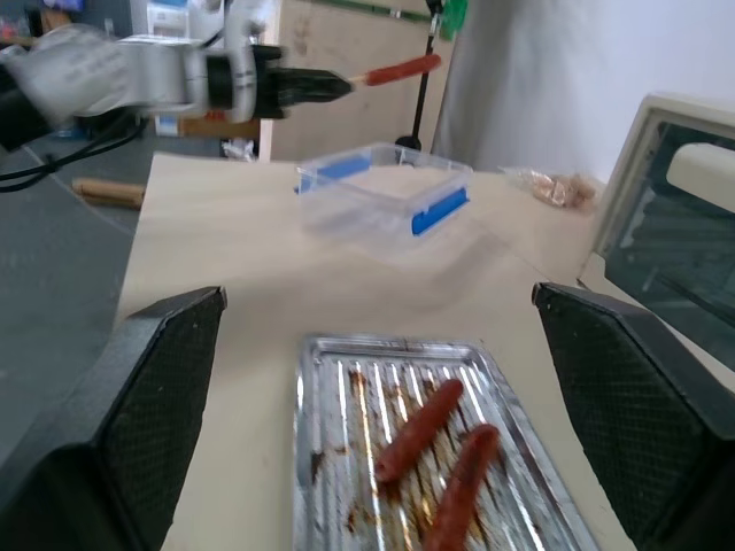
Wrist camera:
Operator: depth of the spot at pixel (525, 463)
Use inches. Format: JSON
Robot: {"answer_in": 10.0}
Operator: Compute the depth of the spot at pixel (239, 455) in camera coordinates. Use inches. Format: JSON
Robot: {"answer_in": 9.3}
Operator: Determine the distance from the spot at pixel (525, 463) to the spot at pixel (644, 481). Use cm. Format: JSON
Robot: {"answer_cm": 21.0}
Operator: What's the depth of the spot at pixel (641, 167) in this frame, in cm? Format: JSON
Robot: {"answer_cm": 39.1}
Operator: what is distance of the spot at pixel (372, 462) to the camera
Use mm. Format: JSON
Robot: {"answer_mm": 243}
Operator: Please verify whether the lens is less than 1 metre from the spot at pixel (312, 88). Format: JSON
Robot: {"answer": true}
